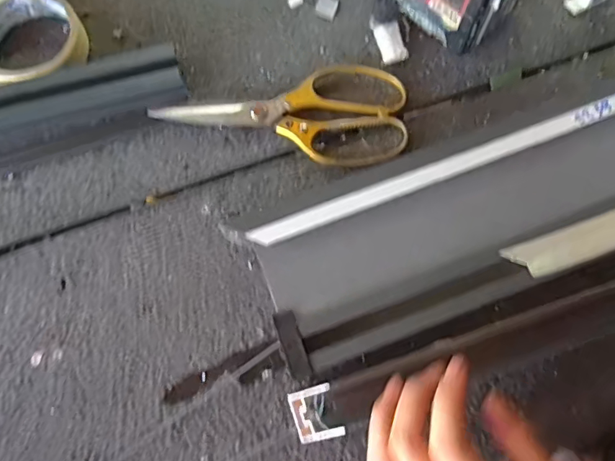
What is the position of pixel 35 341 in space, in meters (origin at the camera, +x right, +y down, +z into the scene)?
(-0.188, 0.077, 0.352)

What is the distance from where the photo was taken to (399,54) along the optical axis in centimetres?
40.3

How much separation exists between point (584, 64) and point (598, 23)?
43 millimetres

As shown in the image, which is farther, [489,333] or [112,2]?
[112,2]

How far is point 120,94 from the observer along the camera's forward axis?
398 millimetres

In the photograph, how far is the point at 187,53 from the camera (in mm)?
421

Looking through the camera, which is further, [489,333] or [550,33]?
[550,33]

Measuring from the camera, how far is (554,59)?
0.41m

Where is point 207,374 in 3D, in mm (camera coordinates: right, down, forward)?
(-68, 97, 343)

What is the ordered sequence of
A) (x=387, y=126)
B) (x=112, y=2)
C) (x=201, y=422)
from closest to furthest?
(x=201, y=422)
(x=387, y=126)
(x=112, y=2)

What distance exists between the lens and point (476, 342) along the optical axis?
337 mm

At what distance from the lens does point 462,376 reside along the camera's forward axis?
9.86 inches

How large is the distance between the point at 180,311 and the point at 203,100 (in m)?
0.17

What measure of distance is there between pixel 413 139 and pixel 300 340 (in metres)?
0.18

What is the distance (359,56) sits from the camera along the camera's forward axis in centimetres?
41.7

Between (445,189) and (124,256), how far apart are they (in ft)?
0.78

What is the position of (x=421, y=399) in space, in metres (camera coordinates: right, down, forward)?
(0.059, 0.088, 0.260)

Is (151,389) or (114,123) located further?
(114,123)

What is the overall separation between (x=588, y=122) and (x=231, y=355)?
0.30 metres

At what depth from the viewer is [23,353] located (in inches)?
13.78

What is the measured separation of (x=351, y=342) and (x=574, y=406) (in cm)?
15.7

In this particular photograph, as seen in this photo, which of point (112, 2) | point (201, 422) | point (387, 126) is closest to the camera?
point (201, 422)

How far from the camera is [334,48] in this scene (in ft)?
1.37
